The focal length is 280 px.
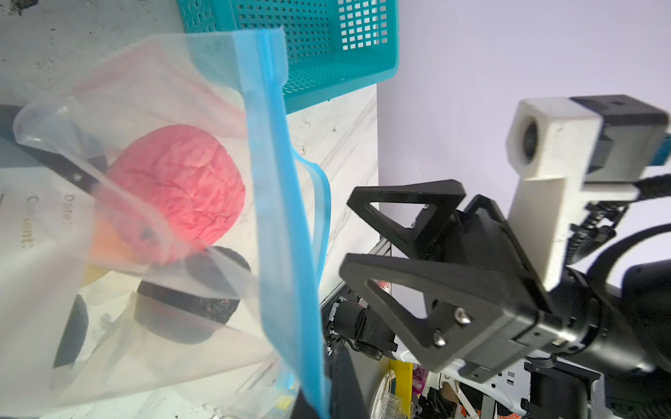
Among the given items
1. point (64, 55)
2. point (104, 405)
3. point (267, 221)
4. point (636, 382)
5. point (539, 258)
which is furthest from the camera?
point (104, 405)

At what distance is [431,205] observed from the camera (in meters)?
0.208

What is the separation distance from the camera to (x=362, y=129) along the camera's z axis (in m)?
0.617

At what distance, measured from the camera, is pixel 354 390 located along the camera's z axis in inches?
2.90

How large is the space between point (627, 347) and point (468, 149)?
0.562 m

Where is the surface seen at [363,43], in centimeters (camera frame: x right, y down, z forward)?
(4.7, -26.3, 47.2)

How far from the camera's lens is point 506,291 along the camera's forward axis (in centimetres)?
13.6

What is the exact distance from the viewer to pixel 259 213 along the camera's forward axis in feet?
0.270

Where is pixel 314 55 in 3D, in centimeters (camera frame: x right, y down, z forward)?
(-3.5, -22.8, 44.2)

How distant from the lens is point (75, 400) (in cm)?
23.6

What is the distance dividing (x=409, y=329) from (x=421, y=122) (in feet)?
2.031

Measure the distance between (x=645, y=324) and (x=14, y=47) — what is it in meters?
0.416

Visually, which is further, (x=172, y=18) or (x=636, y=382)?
(x=172, y=18)

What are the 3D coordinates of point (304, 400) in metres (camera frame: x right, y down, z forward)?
(-0.008, 0.045, 0.072)

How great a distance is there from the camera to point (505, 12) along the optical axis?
54.7 cm

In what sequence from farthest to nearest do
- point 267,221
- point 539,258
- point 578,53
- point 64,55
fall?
point 578,53 > point 64,55 > point 539,258 > point 267,221

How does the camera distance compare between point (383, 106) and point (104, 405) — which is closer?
point (104, 405)

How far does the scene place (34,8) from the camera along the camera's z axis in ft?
0.623

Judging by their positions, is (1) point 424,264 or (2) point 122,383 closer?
(1) point 424,264

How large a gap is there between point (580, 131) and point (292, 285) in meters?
0.127

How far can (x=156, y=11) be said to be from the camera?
0.253 metres

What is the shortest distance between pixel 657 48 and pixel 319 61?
56.0 cm

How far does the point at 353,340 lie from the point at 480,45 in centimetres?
61.5
